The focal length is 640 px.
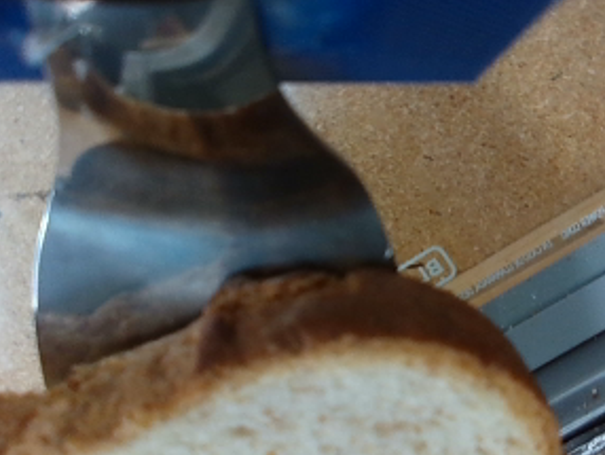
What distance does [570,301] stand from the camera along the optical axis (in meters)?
0.177

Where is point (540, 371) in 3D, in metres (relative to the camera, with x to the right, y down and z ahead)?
(0.067, 0.041, 0.181)

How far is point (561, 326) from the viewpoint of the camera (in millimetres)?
178

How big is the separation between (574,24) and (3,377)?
260 mm

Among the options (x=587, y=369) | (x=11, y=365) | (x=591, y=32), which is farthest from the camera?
(x=11, y=365)

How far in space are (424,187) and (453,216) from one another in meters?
0.017

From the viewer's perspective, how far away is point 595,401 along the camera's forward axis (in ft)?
0.557

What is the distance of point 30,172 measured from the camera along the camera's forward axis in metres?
0.248

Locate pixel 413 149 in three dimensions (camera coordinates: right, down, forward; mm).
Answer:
(41, -29, 237)

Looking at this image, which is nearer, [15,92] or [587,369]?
[587,369]

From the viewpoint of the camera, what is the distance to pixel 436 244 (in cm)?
24.8

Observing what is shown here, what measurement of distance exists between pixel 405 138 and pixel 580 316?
91mm

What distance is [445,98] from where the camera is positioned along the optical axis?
0.757 feet

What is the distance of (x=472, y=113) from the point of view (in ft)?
0.761

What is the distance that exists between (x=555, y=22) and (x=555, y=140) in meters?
0.041

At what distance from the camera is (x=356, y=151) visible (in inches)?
9.40

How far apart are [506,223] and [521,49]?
6.3cm

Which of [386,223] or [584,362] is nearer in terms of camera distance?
[584,362]

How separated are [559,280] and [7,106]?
0.198 metres

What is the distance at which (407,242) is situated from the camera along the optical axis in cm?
24.9

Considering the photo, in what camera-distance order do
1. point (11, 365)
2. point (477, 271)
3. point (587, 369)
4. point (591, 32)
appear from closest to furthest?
point (587, 369), point (591, 32), point (477, 271), point (11, 365)

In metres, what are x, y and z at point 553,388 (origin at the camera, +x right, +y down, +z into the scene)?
(0.068, 0.044, 0.175)
